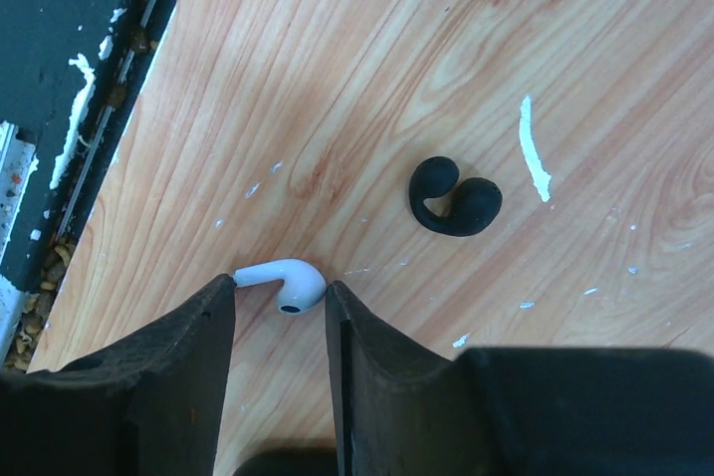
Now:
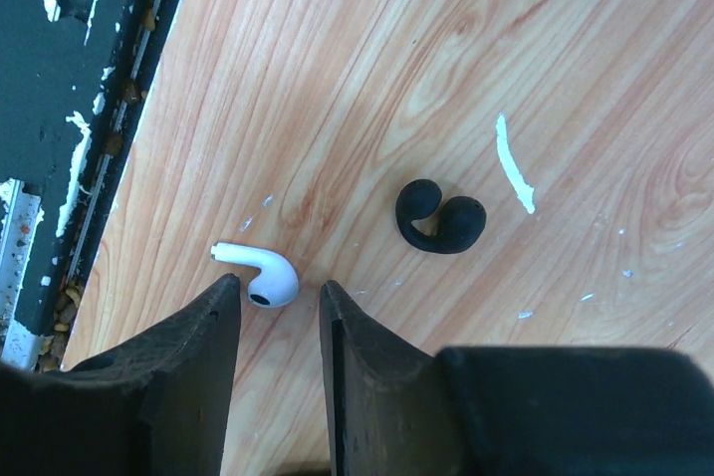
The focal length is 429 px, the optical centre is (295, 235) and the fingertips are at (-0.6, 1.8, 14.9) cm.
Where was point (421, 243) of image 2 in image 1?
[431, 223]
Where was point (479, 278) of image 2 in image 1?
[485, 264]
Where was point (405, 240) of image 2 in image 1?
[415, 219]
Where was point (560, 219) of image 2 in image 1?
[573, 210]
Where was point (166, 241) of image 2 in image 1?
[167, 202]
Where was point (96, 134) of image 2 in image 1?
[100, 82]
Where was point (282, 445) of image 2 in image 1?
[268, 420]
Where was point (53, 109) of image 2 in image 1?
[55, 49]
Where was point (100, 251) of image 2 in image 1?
[95, 207]
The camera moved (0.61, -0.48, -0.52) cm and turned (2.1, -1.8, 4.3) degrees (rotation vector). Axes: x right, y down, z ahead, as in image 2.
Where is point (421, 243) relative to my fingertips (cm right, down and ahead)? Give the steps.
Match in image 1: (431, 223)
Lens distortion: small
Without the rotation = (431, 223) rotated by (-2.1, 1.8, -4.3) degrees = (445, 228)
Shift in x = 445 - 421 = 24 px
Pixels from centre = 445 - 295 = 150 px
Depth = (focal length · move right - pixels from centre · move ahead) / shift = (429 · 0.61 - 150 · (-0.52)) / 24 = (261.69 - (-78)) / 24 = 339.69 / 24 = 14.2 cm
Right of the camera = (x - centre x) · depth / focal length = (421 - 295) · 14.2 / 429 = 4.2 cm
Down from the camera = (y - centre y) · depth / focal length = (243 - 235) · 14.2 / 429 = 0.3 cm
From the fingertips = (right, down, depth) - fingertips = (4.2, 0.3, 14.2) - (-0.6, 1.8, 14.9) = (4.8, -1.5, -0.7) cm
Is that point where the fingertips would close? maybe
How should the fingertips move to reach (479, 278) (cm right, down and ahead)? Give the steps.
Match in image 1: (485, 264)
Lens distortion: small
Without the rotation = (485, 264) rotated by (-2.1, 1.8, -4.3) degrees = (504, 265)
Shift in x = 504 - 479 = 25 px
Pixels from centre = 504 - 295 = 209 px
Depth = (focal length · move right - pixels from centre · move ahead) / shift = (429 · 0.61 - 209 · (-0.52)) / 25 = (261.69 - (-108.68)) / 25 = 370.37 / 25 = 14.8 cm
Right of the camera = (x - centre x) · depth / focal length = (479 - 295) · 14.8 / 429 = 6.3 cm
Down from the camera = (y - centre y) · depth / focal length = (278 - 235) · 14.8 / 429 = 1.5 cm
From the fingertips = (right, down, depth) - fingertips = (6.3, 1.5, 14.8) - (-0.6, 1.8, 14.9) = (6.9, -0.3, -0.1) cm
Is that point where the fingertips would close? no
